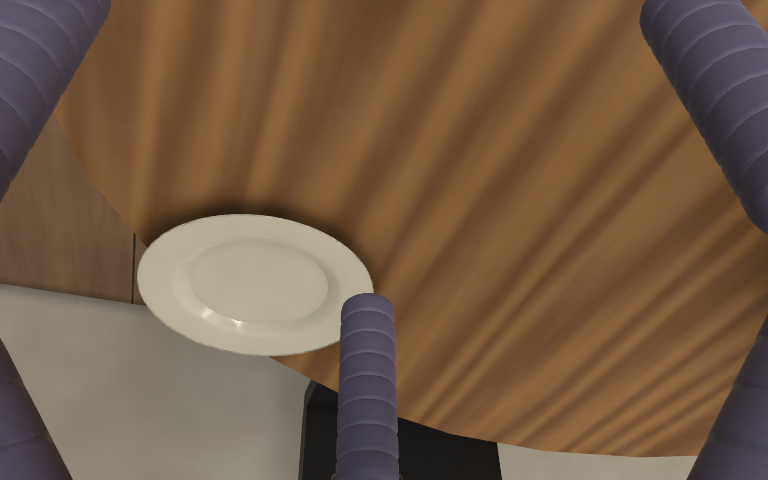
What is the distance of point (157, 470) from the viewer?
5.339 ft

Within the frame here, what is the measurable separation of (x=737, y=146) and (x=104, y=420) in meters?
1.82

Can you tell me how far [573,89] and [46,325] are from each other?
1.76 metres

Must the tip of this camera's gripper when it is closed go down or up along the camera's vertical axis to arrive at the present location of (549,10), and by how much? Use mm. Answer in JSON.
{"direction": "up", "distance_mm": 113}

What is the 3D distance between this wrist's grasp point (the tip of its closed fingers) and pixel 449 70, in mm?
296

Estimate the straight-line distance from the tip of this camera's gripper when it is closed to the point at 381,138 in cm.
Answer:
32.4

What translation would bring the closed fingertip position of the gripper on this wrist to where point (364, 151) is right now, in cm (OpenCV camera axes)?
(-1.2, -4.1, 32.9)

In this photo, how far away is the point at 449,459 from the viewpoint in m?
1.40

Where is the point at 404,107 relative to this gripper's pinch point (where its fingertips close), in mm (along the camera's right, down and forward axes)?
(16, -67, 301)

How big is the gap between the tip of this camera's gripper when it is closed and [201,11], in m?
0.29

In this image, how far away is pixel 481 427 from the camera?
0.80m

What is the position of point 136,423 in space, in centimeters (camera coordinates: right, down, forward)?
(-64.7, 48.0, 168.6)

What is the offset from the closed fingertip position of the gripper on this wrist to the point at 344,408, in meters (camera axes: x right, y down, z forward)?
(-0.007, 0.060, 0.019)

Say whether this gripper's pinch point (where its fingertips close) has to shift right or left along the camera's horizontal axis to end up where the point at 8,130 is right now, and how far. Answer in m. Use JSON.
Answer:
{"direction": "left", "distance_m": 0.042}

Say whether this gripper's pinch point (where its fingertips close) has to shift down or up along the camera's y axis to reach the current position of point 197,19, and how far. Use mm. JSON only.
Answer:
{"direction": "up", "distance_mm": 108}

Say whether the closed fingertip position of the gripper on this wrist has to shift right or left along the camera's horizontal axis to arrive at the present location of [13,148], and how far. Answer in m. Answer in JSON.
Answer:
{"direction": "left", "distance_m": 0.042}

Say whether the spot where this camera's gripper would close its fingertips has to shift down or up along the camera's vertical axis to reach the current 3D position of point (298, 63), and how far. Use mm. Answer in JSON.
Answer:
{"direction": "up", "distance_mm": 89}

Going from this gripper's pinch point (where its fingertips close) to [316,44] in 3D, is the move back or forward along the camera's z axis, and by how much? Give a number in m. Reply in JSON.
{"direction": "forward", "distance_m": 0.264}

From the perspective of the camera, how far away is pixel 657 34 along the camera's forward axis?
101mm

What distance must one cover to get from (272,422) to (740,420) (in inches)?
72.45
